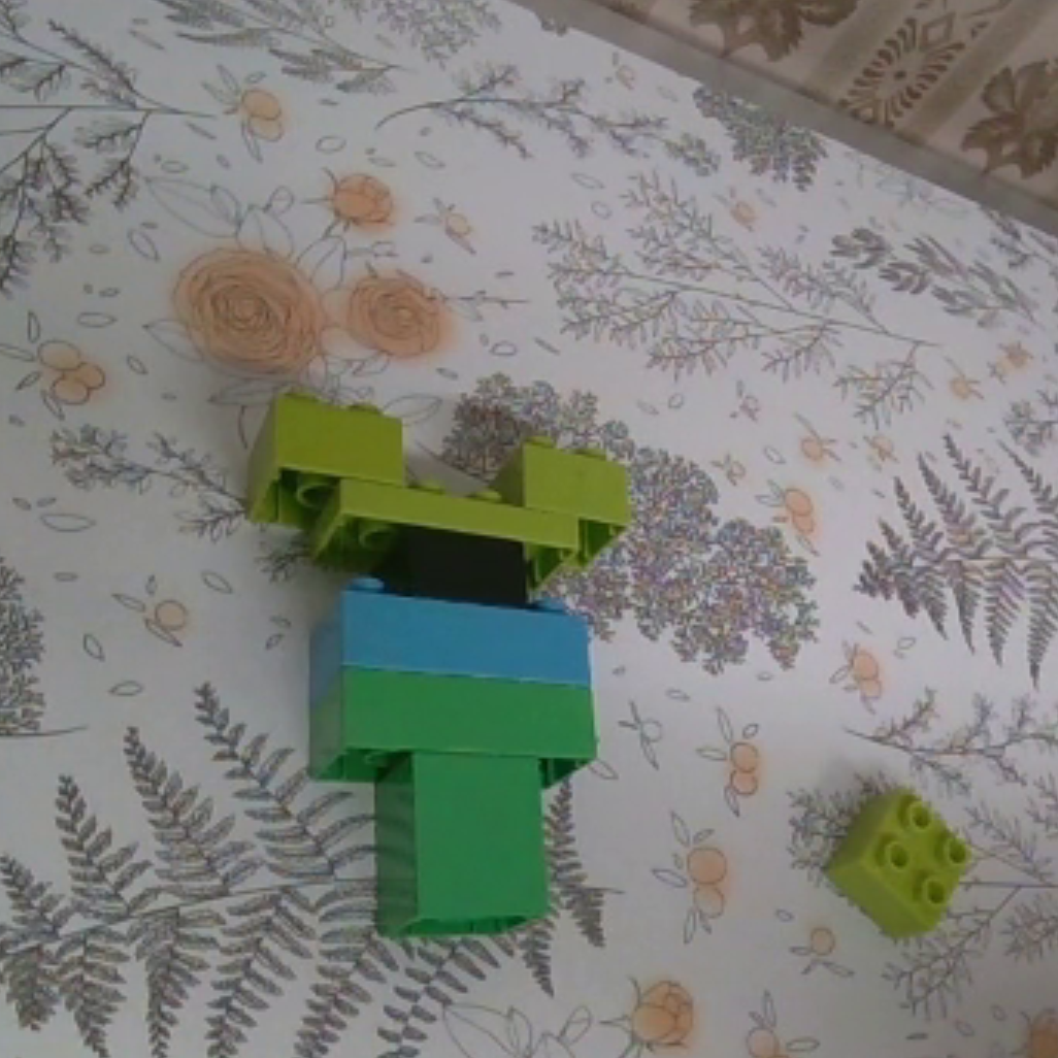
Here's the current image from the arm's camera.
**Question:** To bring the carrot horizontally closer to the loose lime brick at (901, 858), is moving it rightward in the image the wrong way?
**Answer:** no

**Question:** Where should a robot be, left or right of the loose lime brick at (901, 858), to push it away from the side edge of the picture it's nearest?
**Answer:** right

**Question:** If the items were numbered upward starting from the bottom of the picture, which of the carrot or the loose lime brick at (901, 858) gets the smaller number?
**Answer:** the loose lime brick

